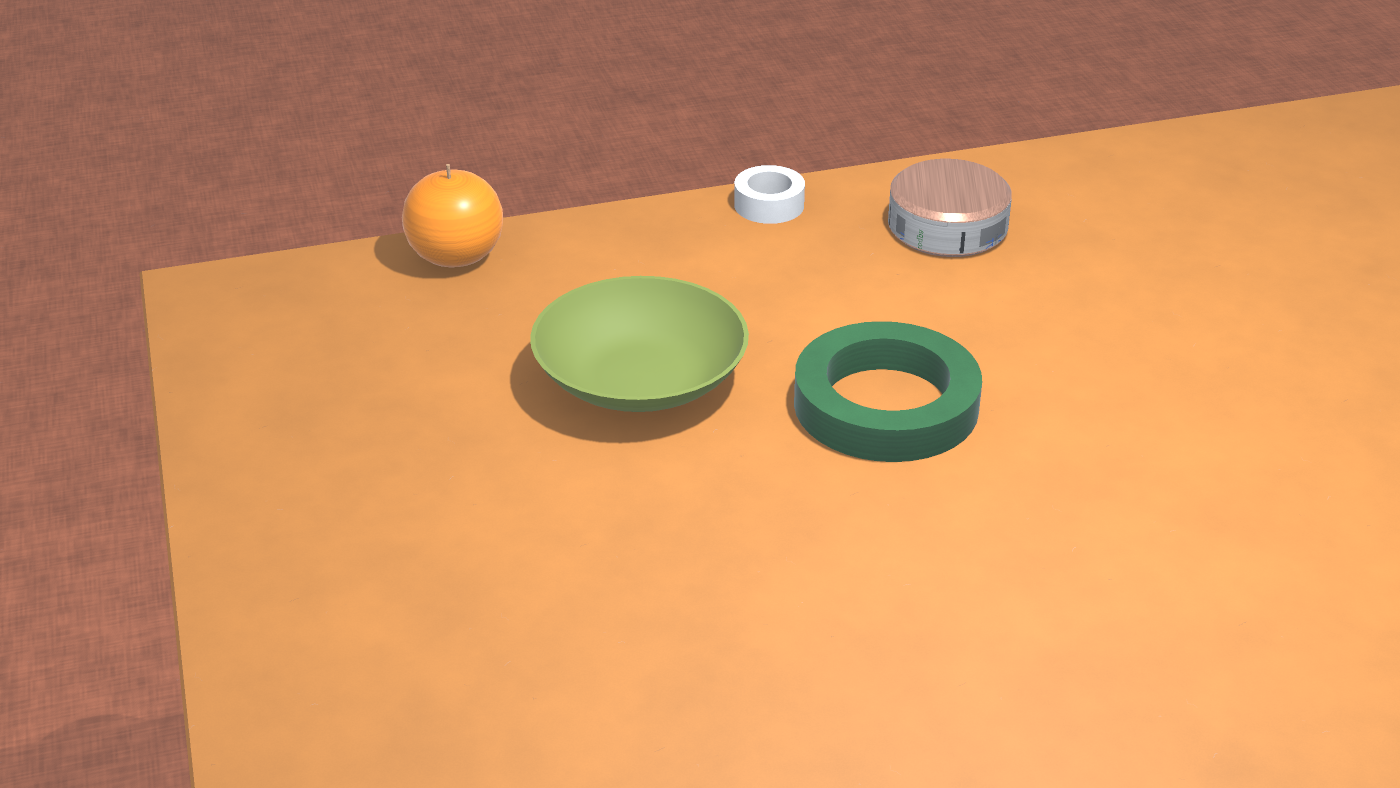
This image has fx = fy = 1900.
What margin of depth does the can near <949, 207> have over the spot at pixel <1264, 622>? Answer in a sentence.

Depth-wise, the can near <949, 207> exceeds the spot at pixel <1264, 622> by 0.28 metres.

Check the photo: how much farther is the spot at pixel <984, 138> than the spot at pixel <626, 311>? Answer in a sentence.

The camera's distance to the spot at pixel <984, 138> is greater than its distance to the spot at pixel <626, 311> by 1.90 metres.

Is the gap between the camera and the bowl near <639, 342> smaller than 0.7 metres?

no

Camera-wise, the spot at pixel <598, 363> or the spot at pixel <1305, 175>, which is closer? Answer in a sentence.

From the camera's viewpoint, the closer of the spot at pixel <598, 363> and the spot at pixel <1305, 175> is the spot at pixel <598, 363>.

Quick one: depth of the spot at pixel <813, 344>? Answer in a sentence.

The spot at pixel <813, 344> lies at roughly 1.19 metres from the camera.

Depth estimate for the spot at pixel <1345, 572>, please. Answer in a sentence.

In this image, the depth of the spot at pixel <1345, 572> is roughly 1.06 metres.

